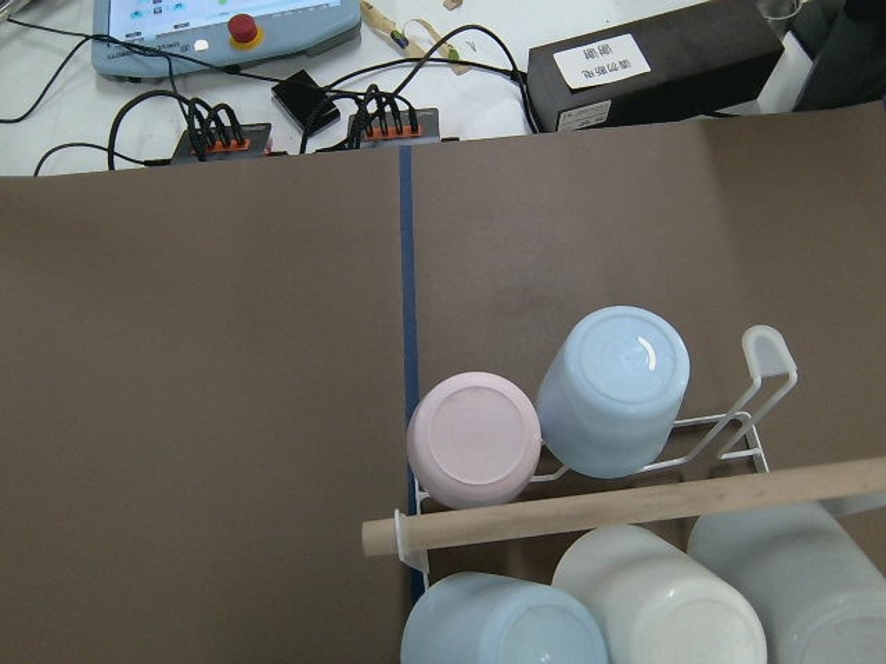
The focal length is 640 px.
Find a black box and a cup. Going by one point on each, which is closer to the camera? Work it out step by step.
Black box: pixel (712, 54), depth ≈ 60.1 cm
Cup: pixel (472, 619), depth ≈ 26.4 cm
Comparison: 26.4 < 60.1
Answer: cup
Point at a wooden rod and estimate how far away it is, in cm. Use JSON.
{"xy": [847, 477], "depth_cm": 25.7}
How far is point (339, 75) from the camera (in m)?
0.701
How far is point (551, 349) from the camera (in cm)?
46.7
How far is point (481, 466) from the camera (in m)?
0.281
